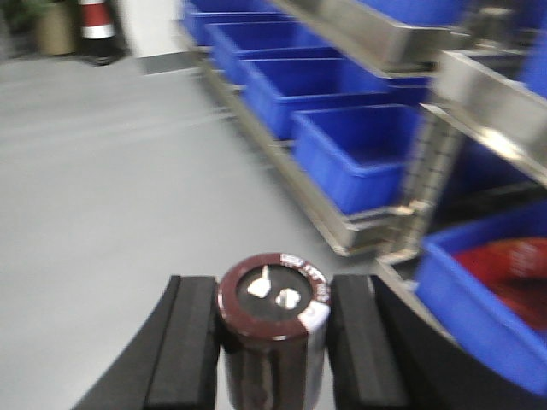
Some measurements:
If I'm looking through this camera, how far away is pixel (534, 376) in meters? Approximately 0.79 m
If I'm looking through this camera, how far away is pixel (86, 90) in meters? Approximately 2.39 m
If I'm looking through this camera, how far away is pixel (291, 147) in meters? Approximately 1.51 m
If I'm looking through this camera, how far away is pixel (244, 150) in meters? Approximately 2.01 m
